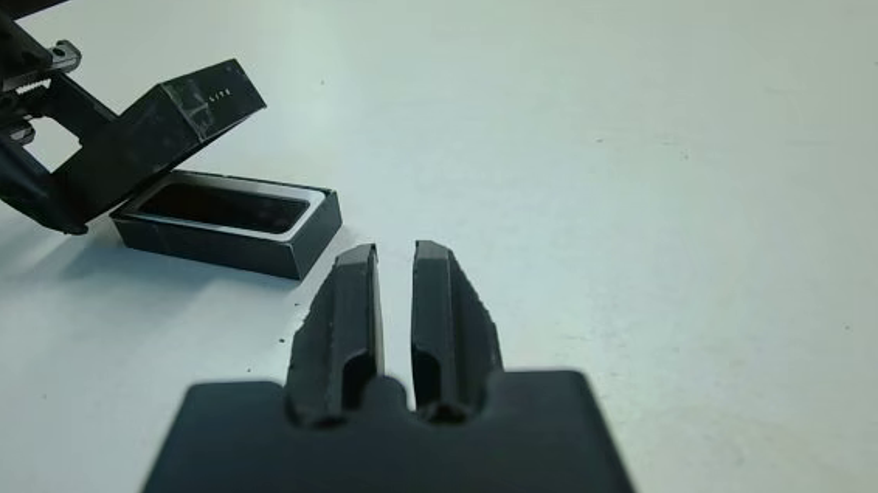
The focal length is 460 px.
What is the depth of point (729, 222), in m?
0.221
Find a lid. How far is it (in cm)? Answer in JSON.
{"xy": [197, 107], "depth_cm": 19.9}
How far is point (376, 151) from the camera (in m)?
0.299
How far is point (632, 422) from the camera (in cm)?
15.3
